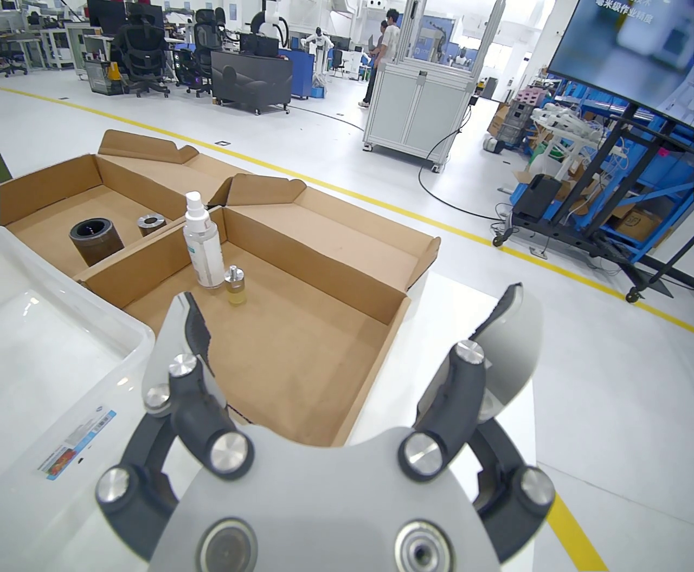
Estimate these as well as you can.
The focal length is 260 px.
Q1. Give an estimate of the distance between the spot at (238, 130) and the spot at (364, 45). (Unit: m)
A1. 5.892 metres

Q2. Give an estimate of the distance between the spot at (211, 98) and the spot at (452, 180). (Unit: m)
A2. 3.650 metres

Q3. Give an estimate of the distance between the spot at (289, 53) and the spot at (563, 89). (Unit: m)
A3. 3.809 metres

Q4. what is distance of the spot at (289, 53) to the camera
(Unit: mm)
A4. 3769 millimetres

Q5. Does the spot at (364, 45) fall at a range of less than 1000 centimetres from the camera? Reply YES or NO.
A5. YES

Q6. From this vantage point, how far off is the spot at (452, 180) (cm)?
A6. 256.1 centimetres

